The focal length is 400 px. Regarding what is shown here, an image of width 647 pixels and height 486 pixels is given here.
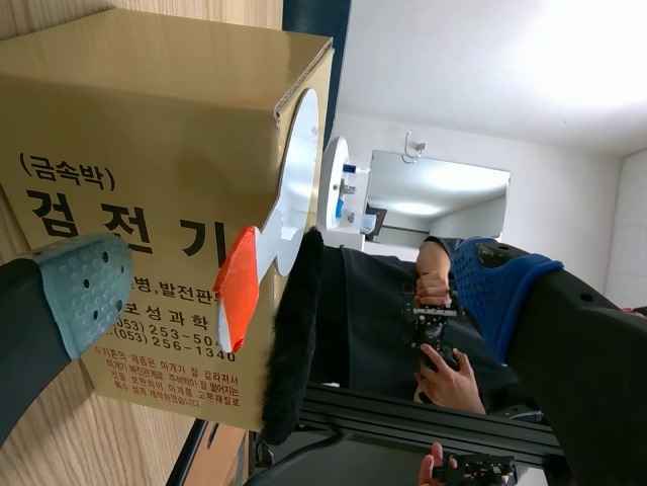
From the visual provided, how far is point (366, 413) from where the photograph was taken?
811 mm

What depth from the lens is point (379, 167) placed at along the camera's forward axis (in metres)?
2.828

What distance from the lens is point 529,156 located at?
2.672 meters

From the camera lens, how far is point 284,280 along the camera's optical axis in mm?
165

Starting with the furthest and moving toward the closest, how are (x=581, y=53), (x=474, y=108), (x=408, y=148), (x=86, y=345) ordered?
(x=408, y=148) > (x=474, y=108) > (x=581, y=53) > (x=86, y=345)

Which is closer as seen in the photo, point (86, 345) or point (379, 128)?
point (86, 345)

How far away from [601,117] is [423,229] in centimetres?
134.2

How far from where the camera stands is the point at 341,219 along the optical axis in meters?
2.703

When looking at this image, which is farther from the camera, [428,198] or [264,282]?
[428,198]

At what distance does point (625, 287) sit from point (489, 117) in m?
1.332

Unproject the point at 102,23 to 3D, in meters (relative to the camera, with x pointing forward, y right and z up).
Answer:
(0.169, -0.098, 0.094)

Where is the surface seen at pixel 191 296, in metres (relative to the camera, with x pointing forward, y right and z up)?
(0.160, -0.056, -0.023)

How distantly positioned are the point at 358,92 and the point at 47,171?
98.53 inches

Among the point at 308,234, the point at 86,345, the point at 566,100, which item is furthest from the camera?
the point at 566,100

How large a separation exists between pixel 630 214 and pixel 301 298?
9.793ft

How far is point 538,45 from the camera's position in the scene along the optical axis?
5.508ft

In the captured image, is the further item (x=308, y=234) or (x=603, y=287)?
(x=603, y=287)

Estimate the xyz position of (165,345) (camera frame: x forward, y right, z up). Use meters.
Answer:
(0.184, -0.077, -0.049)

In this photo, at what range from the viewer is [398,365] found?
94.4 cm

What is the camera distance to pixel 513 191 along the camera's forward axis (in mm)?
2676

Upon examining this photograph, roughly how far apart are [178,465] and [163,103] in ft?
1.304

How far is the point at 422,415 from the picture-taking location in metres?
0.814

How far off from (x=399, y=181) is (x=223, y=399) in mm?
2780
